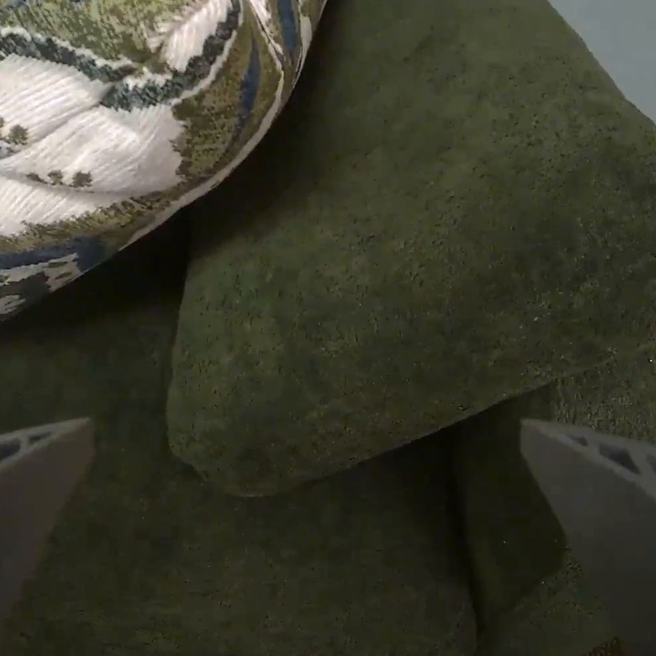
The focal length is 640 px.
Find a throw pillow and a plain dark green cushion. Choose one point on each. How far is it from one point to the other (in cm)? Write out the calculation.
Throw pillow: pixel (92, 37), depth ≈ 22.1 cm
Plain dark green cushion: pixel (456, 224), depth ≈ 26.5 cm
Difference across the image ≈ 15.2 cm
Depth difference = 26.5 − 22.1 = 4.4 cm
Total distance = √(difference across the image² + depth difference²) = √(15.2² + 4.4²) = 15.8 cm
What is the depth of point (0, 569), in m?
0.079
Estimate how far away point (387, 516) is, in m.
0.388
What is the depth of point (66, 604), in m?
0.355
